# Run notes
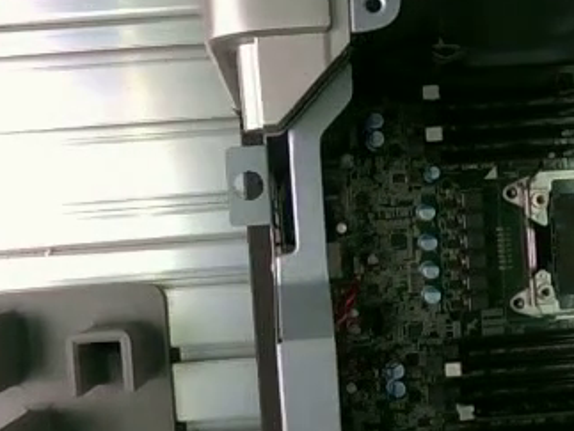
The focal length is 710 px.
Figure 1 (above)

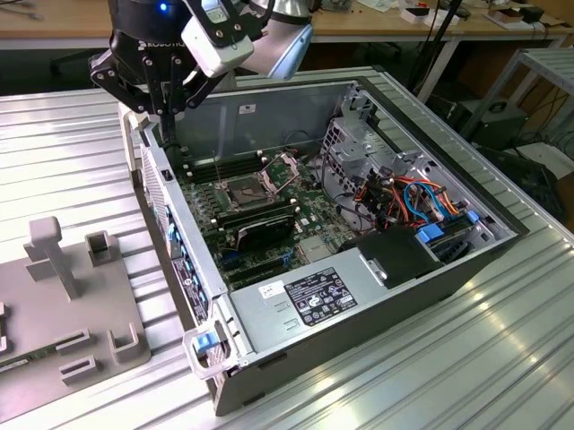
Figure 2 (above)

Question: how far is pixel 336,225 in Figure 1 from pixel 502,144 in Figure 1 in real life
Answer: Approx. 9.3 centimeters.

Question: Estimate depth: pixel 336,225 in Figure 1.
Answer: Approx. 34.8 centimeters.

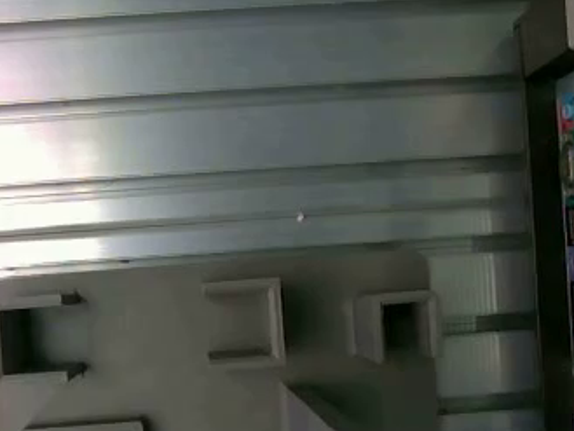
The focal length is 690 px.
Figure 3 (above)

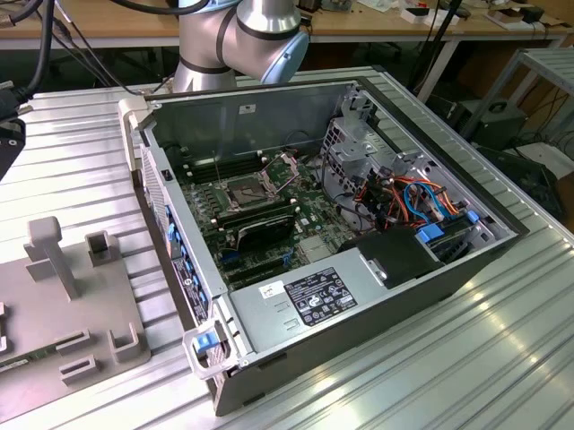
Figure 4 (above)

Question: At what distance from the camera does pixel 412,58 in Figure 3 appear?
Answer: Approx. 36.0 centimeters.

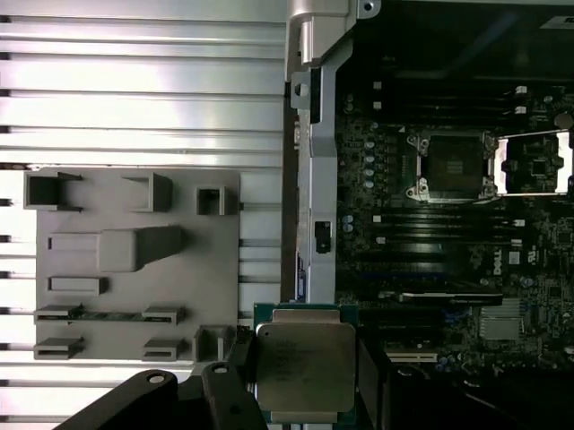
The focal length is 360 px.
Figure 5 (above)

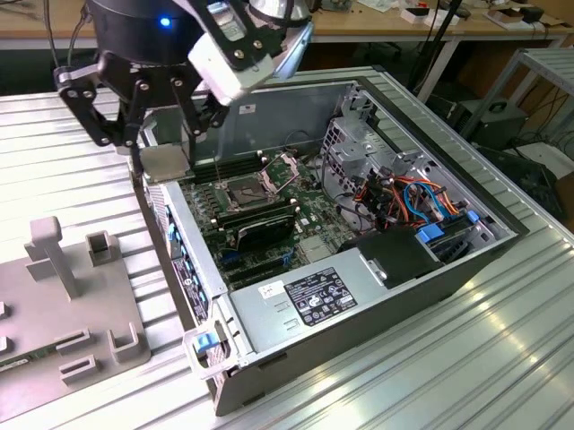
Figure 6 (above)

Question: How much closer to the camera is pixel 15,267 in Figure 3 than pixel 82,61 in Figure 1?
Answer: 5.1 centimeters.

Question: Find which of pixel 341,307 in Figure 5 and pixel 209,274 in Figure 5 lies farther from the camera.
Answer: Pixel 209,274 in Figure 5.

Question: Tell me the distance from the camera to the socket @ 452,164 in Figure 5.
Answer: Approx. 37.2 centimeters.

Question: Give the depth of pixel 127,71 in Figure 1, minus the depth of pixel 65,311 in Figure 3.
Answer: 5.5 centimeters.

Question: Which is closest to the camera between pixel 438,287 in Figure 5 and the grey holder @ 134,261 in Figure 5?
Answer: The grey holder @ 134,261 in Figure 5.

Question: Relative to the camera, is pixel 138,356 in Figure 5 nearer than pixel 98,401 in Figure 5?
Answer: No.

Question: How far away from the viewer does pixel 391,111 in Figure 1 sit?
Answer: Approx. 35.4 centimeters.

